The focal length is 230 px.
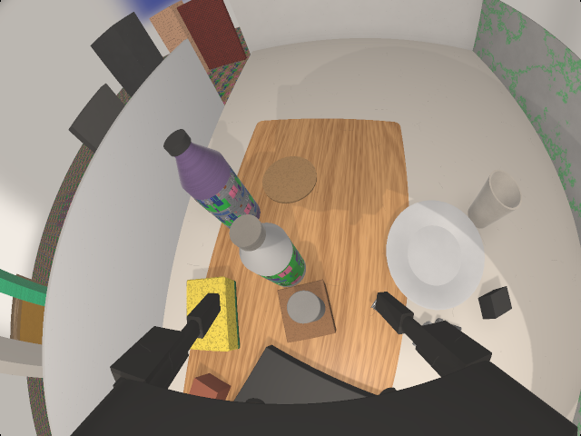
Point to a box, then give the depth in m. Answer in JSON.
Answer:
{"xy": [311, 328], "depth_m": 0.242}

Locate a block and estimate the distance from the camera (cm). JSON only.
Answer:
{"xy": [210, 387], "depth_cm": 24.0}

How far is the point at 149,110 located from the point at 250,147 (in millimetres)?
407

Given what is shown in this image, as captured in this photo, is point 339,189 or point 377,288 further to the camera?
point 339,189

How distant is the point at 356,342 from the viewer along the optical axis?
267 millimetres

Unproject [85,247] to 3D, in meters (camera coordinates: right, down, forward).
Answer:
(-0.479, 0.069, 0.370)

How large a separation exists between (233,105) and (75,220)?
49.6cm

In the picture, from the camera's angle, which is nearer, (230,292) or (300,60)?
(230,292)

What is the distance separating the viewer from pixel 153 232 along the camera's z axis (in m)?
0.61

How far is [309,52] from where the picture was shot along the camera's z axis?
608 mm

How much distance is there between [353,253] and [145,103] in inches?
27.64

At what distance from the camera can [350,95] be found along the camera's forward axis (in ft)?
1.53

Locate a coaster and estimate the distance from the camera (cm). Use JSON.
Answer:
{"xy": [290, 179], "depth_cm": 39.6}

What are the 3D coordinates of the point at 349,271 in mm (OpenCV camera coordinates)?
(86, 77, 312)

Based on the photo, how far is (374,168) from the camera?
14.67 inches

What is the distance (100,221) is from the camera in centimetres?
41.6

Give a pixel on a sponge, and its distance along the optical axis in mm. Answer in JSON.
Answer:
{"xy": [226, 320], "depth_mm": 282}

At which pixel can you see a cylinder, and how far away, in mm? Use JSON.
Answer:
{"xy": [305, 307], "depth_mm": 191}

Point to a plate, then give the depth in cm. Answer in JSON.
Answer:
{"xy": [435, 254], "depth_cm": 28.6}

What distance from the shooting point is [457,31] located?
45.6 centimetres

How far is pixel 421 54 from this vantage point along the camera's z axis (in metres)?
0.51

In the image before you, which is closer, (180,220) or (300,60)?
(300,60)

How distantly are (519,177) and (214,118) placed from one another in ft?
3.63
